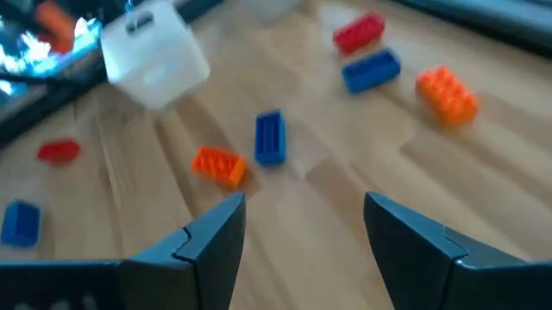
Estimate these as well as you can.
Pointing the fingers straight at the white bin seen at (153, 57) calls for a shift of 19.2cm left and 4.7cm up.
Horizontally, the blue block seen at (376, 69) is offset from the gripper to the right.
Depth-wise, along the approach, the blue block seen at (376, 69) lies in front of the fingers by 25.5cm.
Relative to the jaws, the side-to-side position of the orange block seen at (449, 96) is 16.1cm right.
To bring the jaws onto the orange block seen at (449, 96) vertically in the wrist view, the gripper should travel 1.3cm up.
The white bin seen at (153, 57) lies ahead of the gripper tips, along the gripper axis, by 32.1cm.
